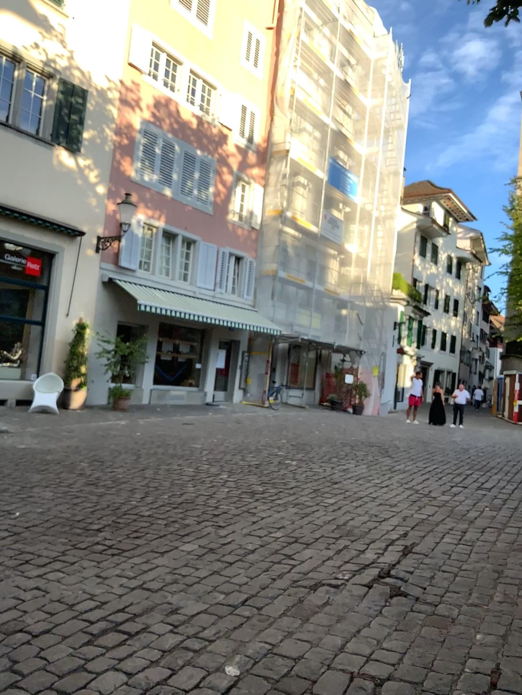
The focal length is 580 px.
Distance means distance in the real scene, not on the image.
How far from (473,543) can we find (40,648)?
3.02 m

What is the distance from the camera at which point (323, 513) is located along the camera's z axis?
497 centimetres

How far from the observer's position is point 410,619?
2.93 m

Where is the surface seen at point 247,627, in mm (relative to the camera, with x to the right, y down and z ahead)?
(-60, 1379, 2793)

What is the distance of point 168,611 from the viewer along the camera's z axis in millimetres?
2951

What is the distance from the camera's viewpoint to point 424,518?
4852 millimetres

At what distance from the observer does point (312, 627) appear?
2.81 m

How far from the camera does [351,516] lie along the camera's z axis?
489 centimetres

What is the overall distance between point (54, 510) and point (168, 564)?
1632 mm

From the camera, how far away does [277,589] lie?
3.27 metres

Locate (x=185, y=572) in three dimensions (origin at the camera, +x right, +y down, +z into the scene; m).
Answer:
(-0.45, 1.40, 3.49)

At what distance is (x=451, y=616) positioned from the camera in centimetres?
298

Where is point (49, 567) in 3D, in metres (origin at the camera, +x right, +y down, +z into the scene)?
(-1.27, 1.37, 3.50)

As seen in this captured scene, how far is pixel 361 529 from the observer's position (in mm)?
4512
